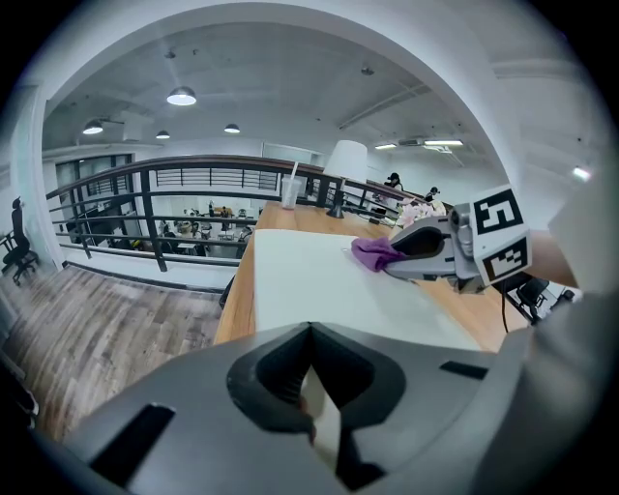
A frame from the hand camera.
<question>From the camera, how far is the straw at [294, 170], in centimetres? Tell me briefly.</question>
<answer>Roughly 61.9 centimetres.</answer>
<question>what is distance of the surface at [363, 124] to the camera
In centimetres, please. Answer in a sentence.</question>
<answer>The depth is 406.5 centimetres.</answer>
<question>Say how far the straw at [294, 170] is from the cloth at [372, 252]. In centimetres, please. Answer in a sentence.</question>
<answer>It comes to 56.4 centimetres.</answer>
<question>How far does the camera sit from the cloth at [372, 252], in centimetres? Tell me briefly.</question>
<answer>21.9 centimetres, roughly.</answer>
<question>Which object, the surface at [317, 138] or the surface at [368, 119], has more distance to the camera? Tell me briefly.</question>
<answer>Probably the surface at [317, 138].</answer>
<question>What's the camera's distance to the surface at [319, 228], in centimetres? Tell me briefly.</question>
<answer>54.4 centimetres or so.</answer>
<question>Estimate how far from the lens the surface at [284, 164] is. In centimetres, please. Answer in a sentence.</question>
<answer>That's 78.2 centimetres.</answer>
